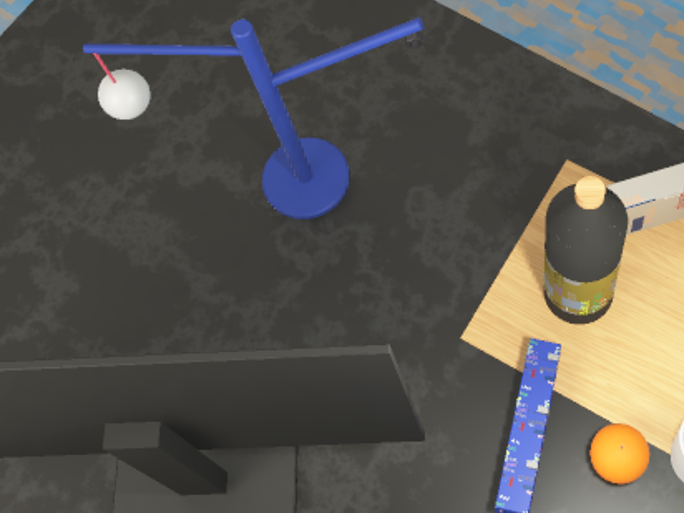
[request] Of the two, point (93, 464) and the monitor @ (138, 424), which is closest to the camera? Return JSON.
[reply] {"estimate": "monitor @ (138, 424)"}
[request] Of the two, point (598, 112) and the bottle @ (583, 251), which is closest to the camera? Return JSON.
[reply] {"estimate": "bottle @ (583, 251)"}
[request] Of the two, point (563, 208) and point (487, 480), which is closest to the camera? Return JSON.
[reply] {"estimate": "point (563, 208)"}
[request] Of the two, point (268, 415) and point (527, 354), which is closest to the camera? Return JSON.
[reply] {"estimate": "point (268, 415)"}
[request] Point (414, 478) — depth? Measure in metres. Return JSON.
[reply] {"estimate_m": 1.35}
